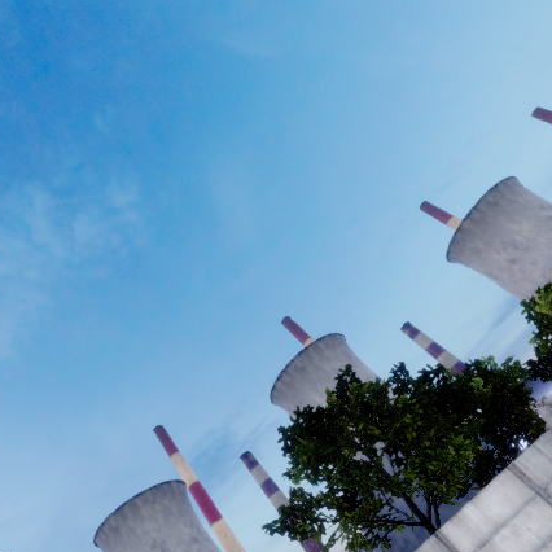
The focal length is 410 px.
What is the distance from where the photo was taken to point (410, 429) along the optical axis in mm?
14539

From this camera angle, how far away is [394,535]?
233ft

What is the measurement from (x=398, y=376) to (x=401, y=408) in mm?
4717

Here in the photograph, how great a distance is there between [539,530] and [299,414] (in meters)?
8.05

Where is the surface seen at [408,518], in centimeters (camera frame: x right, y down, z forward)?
(522, 979, 1590)

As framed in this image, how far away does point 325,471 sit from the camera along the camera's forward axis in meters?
15.0

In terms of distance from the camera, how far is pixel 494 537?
11.4m

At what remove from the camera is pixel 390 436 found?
14503mm

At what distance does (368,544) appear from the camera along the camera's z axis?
14.7 metres

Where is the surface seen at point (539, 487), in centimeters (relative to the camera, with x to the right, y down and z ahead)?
(740, 614, 1186)

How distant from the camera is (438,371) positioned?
16.6 meters

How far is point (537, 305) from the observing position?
17.4 metres

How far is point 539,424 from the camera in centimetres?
1712

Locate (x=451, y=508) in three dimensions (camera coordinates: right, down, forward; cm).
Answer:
(2889, 3935, 6756)
